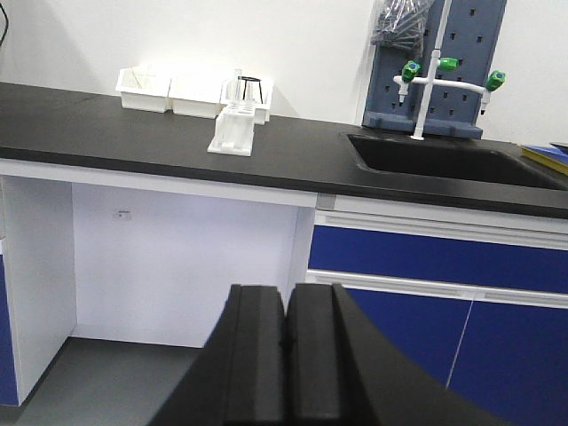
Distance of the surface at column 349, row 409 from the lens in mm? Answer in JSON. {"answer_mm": 77}
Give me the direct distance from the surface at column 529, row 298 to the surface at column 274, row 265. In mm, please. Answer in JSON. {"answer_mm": 669}
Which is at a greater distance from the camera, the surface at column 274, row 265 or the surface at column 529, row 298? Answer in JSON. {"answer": "surface at column 274, row 265"}
